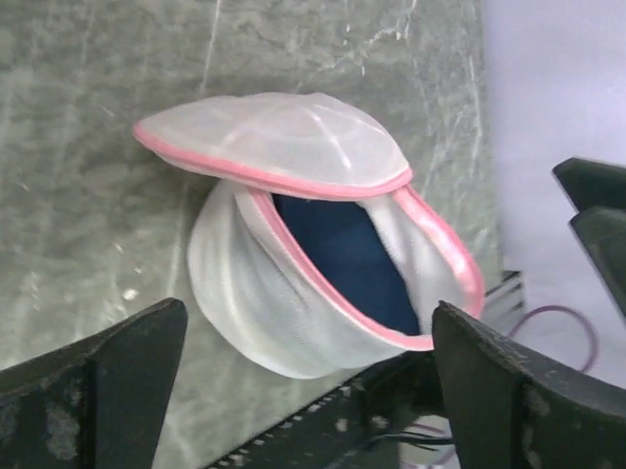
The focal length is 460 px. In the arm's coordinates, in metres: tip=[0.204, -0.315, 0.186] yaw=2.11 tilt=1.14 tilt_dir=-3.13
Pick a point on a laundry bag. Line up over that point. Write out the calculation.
Laundry bag: at (294, 300)
Spot straight below the gripper: (99, 287)
Offset right in the image ≈ 0.054 m
Offset up in the image ≈ -0.004 m
Image right, in the arm's axes = (cos(yaw), sin(yaw)) = (cos(2.11), sin(2.11)) = (-0.513, 0.858)
Image up, in the arm's axes = (-sin(yaw), cos(yaw)) = (-0.858, -0.513)
Move = offset right · image right + offset up · image up = 0.054 · (-0.513, 0.858) + (-0.004) · (-0.858, -0.513) = (-0.024, 0.048) m
Goal = tip + move = (0.204, -0.315) + (-0.024, 0.048) = (0.180, -0.267) m
Distance to move = √((-0.024)² + 0.048²) = 0.054 m
Already lined up (within 0.02 m)? 0.054 ≥ 0.02, so no
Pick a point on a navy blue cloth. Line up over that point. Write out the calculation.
Navy blue cloth: at (331, 226)
Spot straight below the gripper: (99, 287)
Offset right in the image ≈ 0.101 m
Offset up in the image ≈ 0.039 m
Image right, in the arm's axes = (cos(yaw), sin(yaw)) = (cos(2.11), sin(2.11)) = (-0.513, 0.858)
Image up, in the arm's axes = (-sin(yaw), cos(yaw)) = (-0.858, -0.513)
Move = offset right · image right + offset up · image up = 0.101 · (-0.513, 0.858) + 0.039 · (-0.858, -0.513) = (-0.085, 0.067) m
Goal = tip + move = (0.204, -0.315) + (-0.085, 0.067) = (0.119, -0.248) m
Distance to move = √((-0.085)² + 0.067²) = 0.108 m
Already lined up (within 0.02 m)? 0.108 ≥ 0.02, so no
